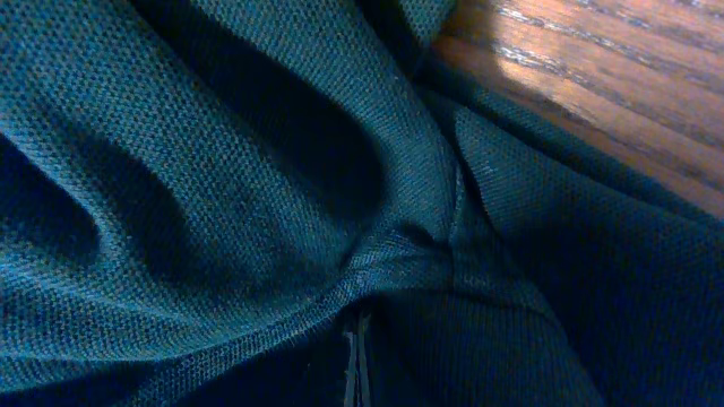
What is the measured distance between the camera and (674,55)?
6.8 cm

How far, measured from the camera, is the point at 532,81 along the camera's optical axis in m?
0.078

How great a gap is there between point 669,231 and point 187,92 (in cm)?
9.6

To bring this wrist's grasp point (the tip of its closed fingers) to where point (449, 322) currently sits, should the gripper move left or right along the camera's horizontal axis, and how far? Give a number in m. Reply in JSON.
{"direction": "right", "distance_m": 0.021}

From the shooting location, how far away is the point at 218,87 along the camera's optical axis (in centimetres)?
7.3

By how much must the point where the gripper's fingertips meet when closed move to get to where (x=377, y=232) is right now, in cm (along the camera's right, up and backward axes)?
(0.5, 2.8, 0.7)

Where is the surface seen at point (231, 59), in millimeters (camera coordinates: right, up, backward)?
(-25, 28, -71)

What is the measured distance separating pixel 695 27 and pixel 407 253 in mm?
69

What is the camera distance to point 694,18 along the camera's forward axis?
0.218ft

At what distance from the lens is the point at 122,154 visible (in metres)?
0.068

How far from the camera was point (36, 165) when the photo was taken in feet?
0.217

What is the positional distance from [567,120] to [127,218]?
91 millimetres

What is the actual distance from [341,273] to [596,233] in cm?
5.7

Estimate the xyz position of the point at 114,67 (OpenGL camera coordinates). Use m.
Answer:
(-0.042, 0.023, -0.062)

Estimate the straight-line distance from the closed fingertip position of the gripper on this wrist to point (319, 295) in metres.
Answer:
0.015

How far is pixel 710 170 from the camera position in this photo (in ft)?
0.225

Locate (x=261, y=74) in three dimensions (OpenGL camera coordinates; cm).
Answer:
(-1.9, 2.6, -7.4)

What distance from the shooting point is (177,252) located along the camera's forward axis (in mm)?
75

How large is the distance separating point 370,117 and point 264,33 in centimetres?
2.6

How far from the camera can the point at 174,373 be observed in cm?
9.3

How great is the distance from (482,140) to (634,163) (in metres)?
0.030
